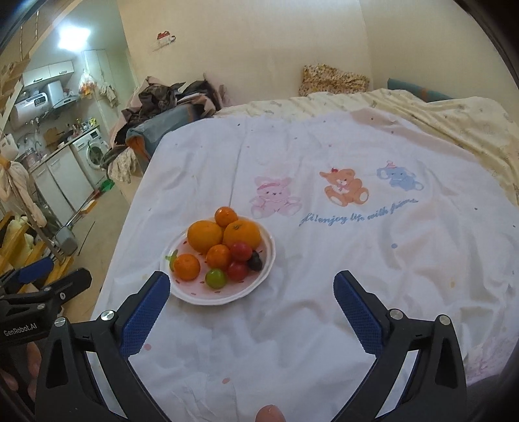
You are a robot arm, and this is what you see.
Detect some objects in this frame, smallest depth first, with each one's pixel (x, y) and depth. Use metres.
1. white plate: [196, 292]; 0.286 m
2. green fruit: [215, 278]; 0.286 m
3. red fruit: [240, 251]; 0.291 m
4. red fruit: [237, 271]; 0.292 m
5. dark purple fruit: [255, 263]; 0.295 m
6. orange fruit: [186, 267]; 0.299 m
7. orange fruit: [219, 256]; 0.304 m
8. orange fruit: [247, 231]; 0.319 m
9. orange fruit: [202, 235]; 0.328 m
10. orange fruit: [224, 216]; 0.355 m
11. pile of clothes: [156, 109]; 0.753 m
12. white washing machine: [89, 150]; 1.888 m

